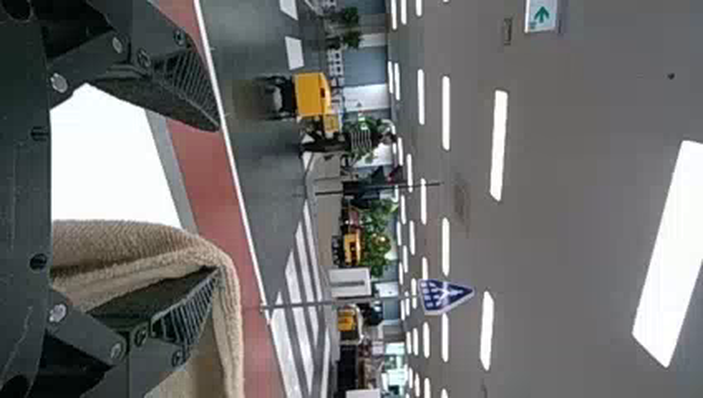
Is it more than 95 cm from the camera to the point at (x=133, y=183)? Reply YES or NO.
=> NO
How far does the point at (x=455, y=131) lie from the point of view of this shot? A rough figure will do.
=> Around 606 cm.
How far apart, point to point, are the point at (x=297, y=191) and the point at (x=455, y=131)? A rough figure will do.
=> 284 cm or so.
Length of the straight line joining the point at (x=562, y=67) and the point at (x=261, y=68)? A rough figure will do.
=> Around 327 cm.
